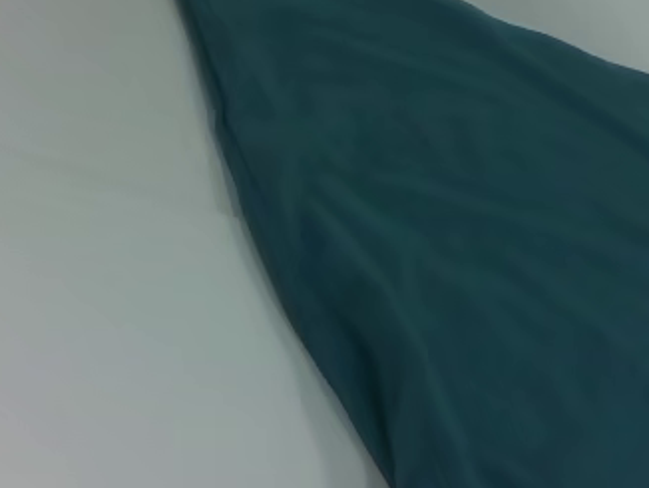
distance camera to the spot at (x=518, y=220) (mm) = 467
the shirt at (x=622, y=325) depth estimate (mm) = 433
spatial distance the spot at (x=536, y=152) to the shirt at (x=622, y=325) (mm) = 127
